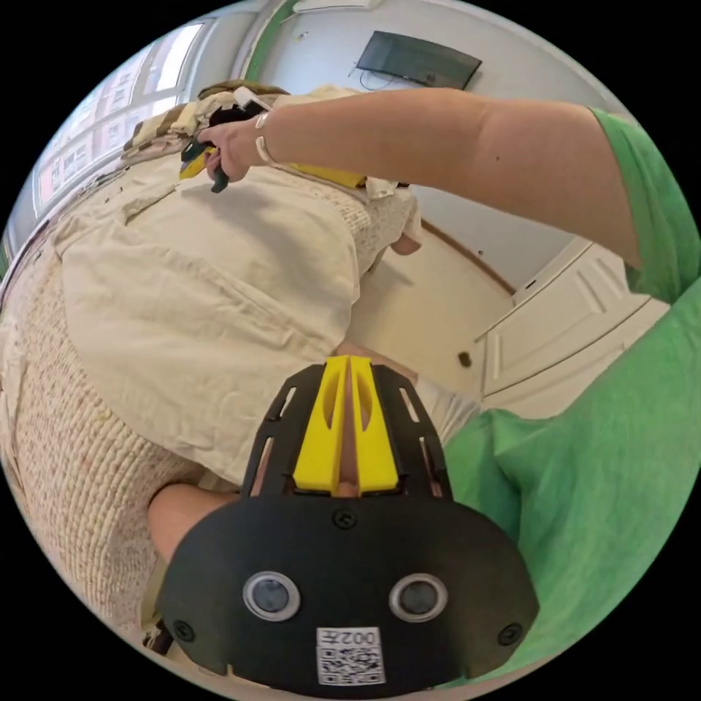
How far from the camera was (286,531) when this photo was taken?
0.135 ft

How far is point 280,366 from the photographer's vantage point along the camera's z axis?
20.1 cm

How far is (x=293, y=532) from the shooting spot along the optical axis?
0.041 meters

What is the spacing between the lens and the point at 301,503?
1.91 inches

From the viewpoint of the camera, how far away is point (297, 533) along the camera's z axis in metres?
0.041

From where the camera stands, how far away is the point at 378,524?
44mm

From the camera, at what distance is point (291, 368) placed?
0.205 m

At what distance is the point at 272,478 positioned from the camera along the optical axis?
0.058 metres

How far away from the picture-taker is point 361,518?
4.5cm
